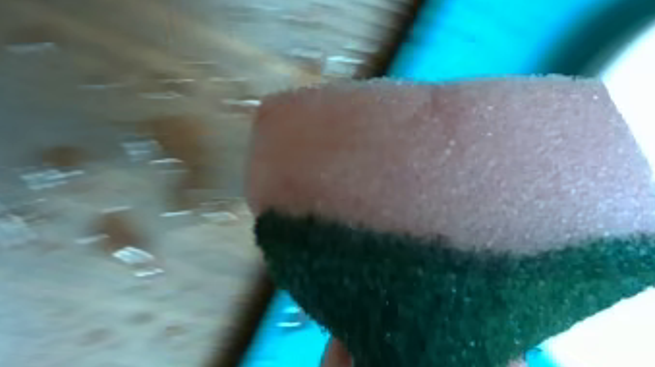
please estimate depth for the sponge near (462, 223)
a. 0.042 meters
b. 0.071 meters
b.
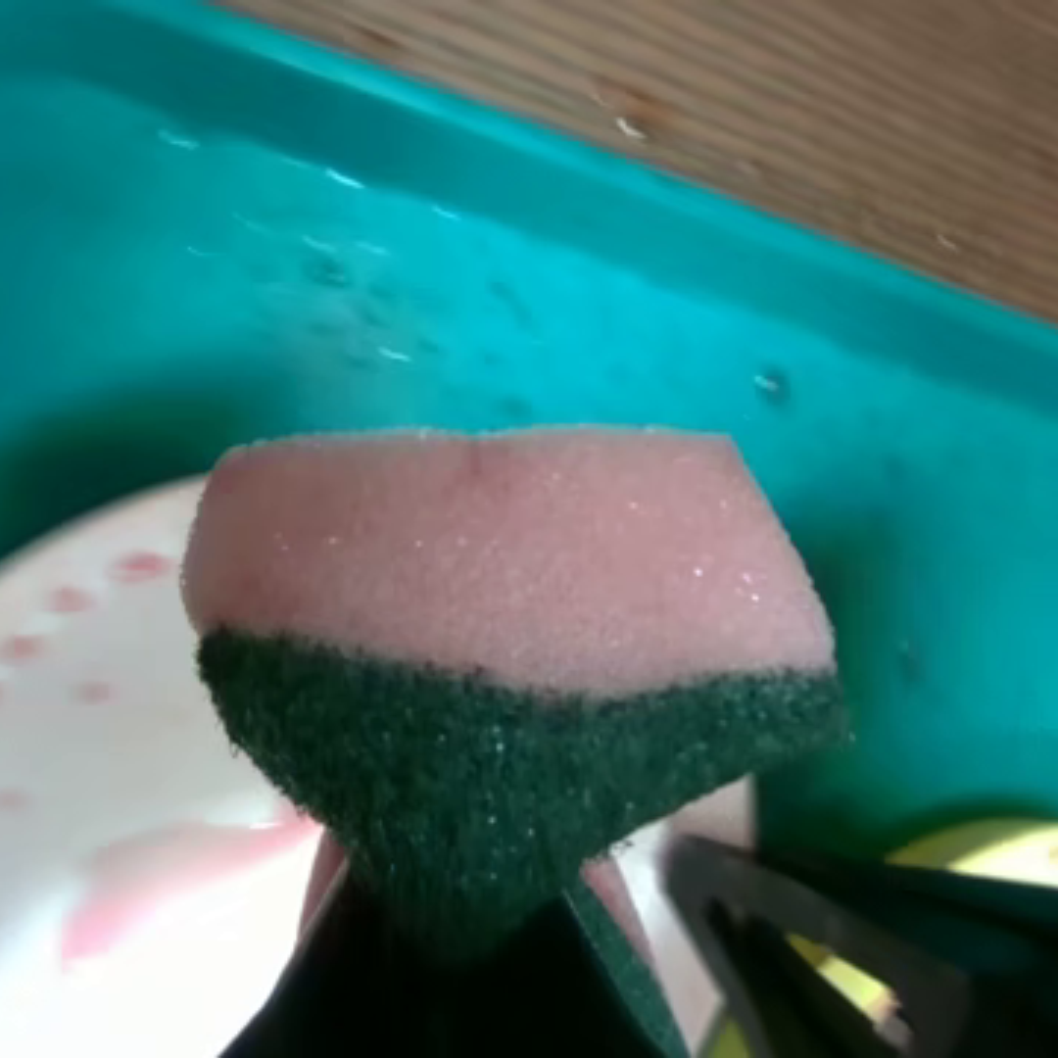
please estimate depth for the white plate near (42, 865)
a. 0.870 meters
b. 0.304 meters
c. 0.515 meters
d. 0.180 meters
d.
